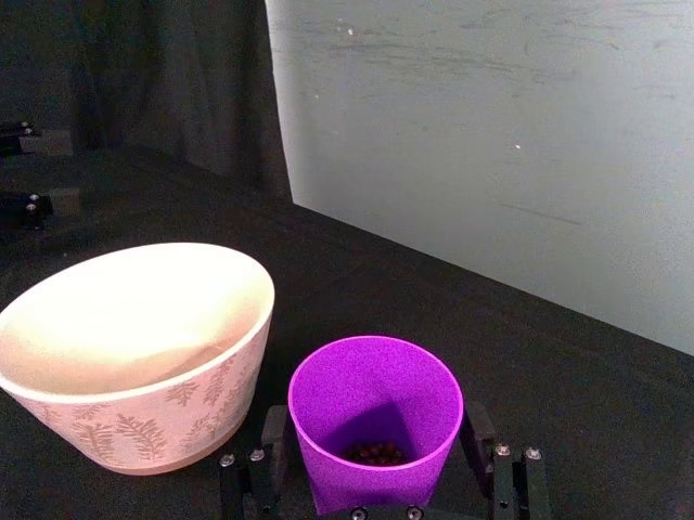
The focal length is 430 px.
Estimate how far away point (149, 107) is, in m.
0.786
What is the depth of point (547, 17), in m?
0.535
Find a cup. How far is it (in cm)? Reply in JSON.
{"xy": [374, 404], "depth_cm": 20.1}
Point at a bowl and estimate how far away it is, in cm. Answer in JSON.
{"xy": [142, 416], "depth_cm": 17.4}
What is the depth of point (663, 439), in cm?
24.3
